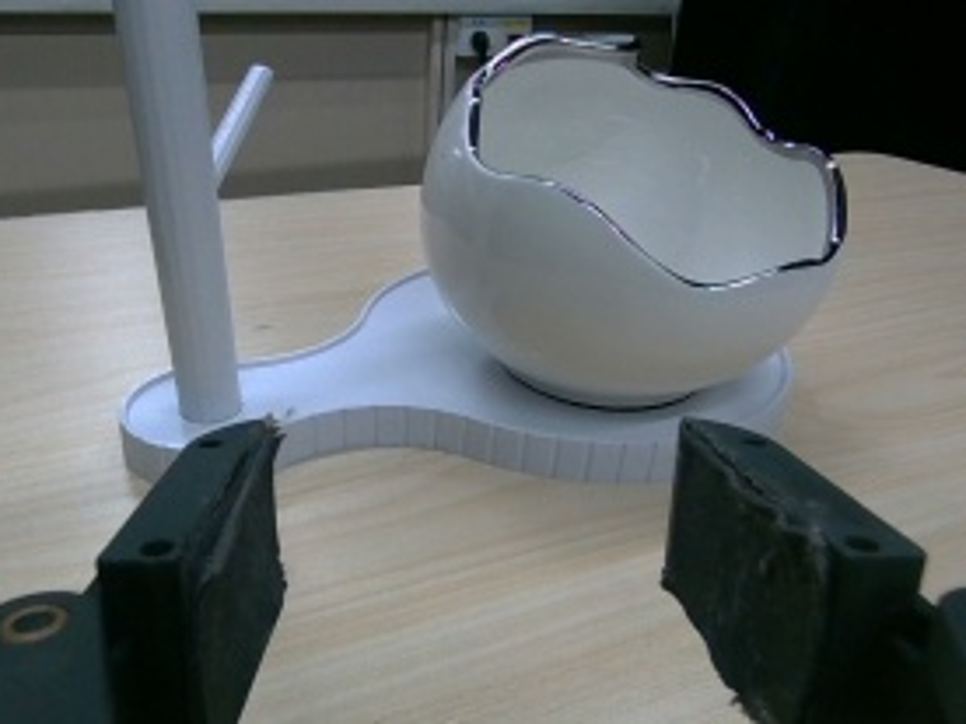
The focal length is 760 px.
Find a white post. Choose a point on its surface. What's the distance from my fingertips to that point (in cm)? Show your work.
Where the fingertips would meet: pixel (480, 470), depth ≈ 11.4 cm
White post: pixel (190, 271), depth ≈ 21.6 cm
Forward = object depth − fingertip depth = 21.6 − 11.4 = 10.2 cm
Right of the fingertips ≈ -7.4 cm
Down from the fingertips ≈ -5.0 cm
Total distance = √(forward² + right² + down²) = √(10.2² + (-7.4)² + (-5.0)²) = 13.6 cm
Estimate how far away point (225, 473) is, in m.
0.087
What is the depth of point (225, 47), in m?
1.426
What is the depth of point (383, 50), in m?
1.534
